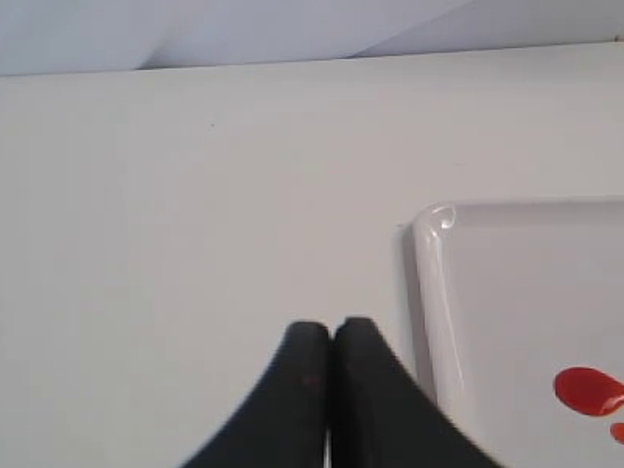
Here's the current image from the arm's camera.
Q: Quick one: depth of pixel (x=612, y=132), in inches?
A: 21.7 inches
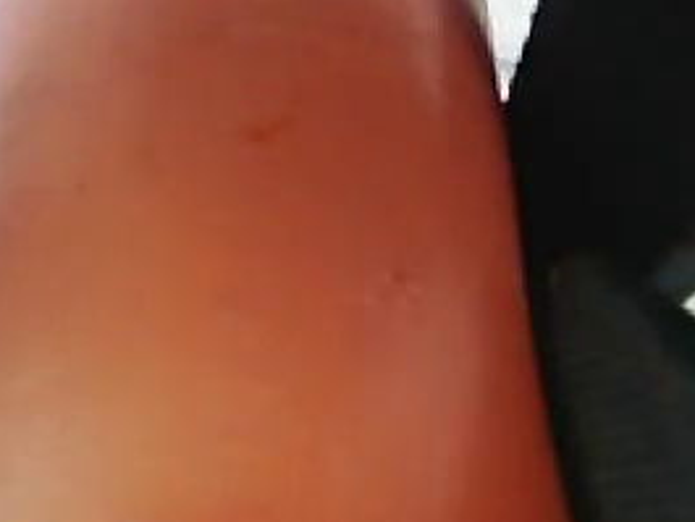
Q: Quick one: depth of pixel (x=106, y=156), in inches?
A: 4.1 inches
